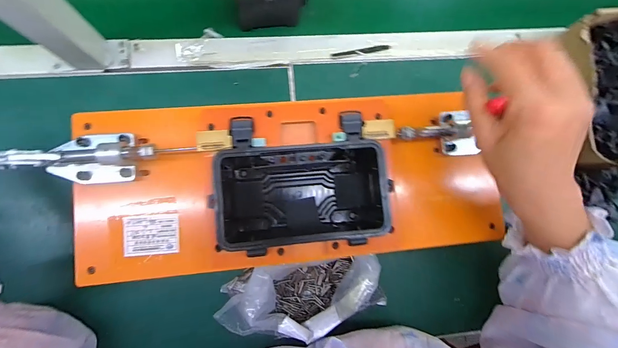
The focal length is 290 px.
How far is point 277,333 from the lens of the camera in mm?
361

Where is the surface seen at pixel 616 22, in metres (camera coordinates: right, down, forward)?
(0.418, -0.206, 0.395)

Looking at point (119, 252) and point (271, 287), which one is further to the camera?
point (271, 287)

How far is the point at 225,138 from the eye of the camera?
28.7 cm

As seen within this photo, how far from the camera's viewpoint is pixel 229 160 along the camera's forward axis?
0.34 meters

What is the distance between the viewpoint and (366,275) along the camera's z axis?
347mm

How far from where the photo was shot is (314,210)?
36.6 cm

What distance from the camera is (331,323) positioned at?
33.6 cm

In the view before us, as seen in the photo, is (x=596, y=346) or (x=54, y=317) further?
(x=54, y=317)

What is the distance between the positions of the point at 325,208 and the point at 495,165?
0.19 metres

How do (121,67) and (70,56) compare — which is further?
(121,67)

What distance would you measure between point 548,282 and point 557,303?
0.070ft

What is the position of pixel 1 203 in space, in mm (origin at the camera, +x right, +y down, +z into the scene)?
(-388, 37, 365)

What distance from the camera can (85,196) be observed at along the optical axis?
0.30 metres

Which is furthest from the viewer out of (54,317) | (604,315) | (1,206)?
(1,206)

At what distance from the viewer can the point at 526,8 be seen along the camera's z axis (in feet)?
1.95

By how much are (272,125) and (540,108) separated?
0.22 meters

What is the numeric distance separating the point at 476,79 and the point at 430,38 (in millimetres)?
239

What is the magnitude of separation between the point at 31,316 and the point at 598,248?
1.851ft

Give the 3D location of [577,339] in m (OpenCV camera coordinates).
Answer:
(0.256, 0.158, 0.276)

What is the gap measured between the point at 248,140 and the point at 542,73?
0.812 feet

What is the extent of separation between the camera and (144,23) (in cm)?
64.0

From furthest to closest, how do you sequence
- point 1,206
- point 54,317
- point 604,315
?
point 1,206 > point 54,317 > point 604,315
